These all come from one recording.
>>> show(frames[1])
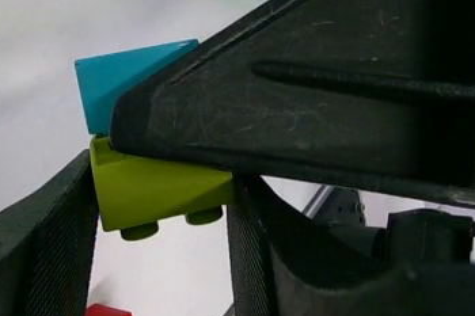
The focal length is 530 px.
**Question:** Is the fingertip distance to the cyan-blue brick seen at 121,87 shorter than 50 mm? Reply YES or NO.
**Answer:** YES

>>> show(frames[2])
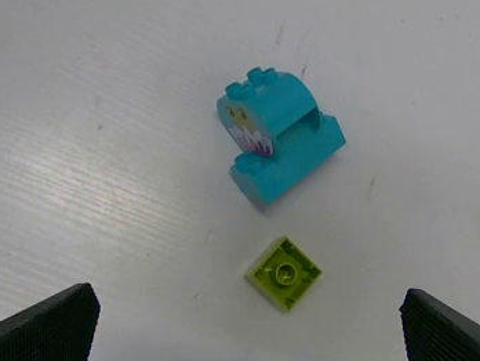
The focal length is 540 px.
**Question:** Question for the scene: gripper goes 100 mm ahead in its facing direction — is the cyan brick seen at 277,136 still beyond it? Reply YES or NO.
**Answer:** YES

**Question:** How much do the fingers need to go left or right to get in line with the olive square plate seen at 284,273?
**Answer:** right by 14 mm

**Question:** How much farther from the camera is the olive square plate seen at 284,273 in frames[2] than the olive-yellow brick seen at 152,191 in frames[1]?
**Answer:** 207 mm

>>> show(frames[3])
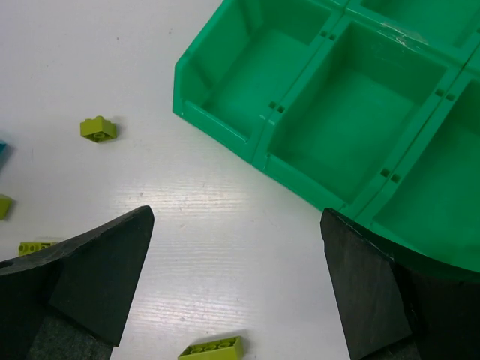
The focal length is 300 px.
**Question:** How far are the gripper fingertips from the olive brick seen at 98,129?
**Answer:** approximately 299 mm

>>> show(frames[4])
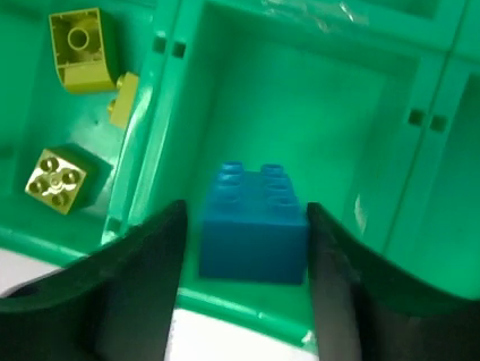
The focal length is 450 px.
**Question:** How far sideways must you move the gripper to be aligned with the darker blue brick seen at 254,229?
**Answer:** right by 4 mm

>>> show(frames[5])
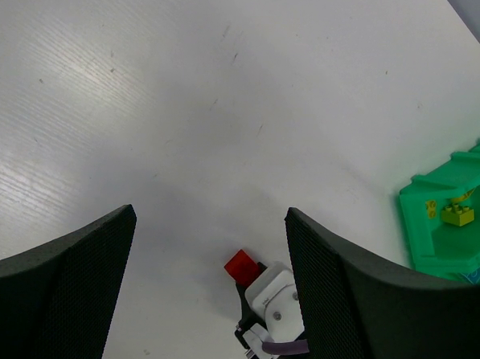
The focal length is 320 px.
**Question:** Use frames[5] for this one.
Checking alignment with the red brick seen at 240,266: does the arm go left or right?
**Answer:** right

